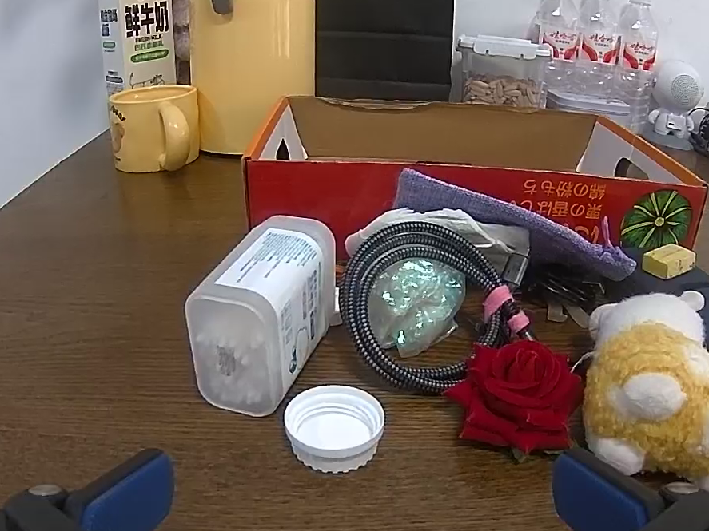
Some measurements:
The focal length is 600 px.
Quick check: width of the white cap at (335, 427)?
4.0 centimetres
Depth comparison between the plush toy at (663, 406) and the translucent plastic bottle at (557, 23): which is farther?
the translucent plastic bottle
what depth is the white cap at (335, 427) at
24.0 centimetres
